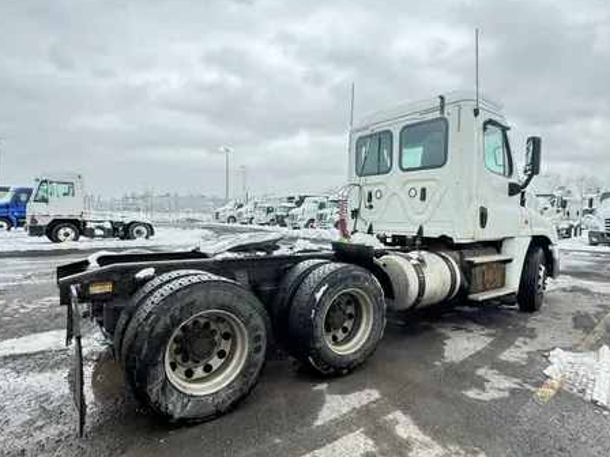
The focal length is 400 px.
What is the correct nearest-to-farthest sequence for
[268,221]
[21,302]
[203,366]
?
[203,366], [21,302], [268,221]

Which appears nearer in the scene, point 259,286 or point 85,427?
point 85,427

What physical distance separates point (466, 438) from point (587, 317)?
15.4ft

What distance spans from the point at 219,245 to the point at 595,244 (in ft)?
70.4

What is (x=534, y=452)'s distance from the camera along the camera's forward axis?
2529 mm

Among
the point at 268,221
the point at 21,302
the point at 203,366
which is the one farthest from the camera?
the point at 268,221

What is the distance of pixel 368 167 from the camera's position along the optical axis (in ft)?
21.0

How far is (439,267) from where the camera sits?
4933mm

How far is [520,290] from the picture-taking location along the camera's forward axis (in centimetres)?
635

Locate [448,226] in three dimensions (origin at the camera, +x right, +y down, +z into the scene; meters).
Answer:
(1.92, -0.02, 5.29)

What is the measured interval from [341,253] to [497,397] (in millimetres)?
2128

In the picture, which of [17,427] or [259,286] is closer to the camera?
[17,427]

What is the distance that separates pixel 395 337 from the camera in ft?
16.4

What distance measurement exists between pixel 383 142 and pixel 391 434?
4.41 metres

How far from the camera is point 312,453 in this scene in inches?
99.1

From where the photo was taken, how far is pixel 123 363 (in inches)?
108

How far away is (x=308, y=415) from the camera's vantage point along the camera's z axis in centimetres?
302

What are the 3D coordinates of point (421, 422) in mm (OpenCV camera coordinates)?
(874, 1454, 2903)

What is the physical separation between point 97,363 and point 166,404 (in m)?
1.84

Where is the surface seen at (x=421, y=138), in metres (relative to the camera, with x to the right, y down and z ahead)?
(1.65, -1.26, 5.66)

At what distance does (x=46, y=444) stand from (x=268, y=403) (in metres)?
1.55

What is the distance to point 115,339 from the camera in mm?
3038
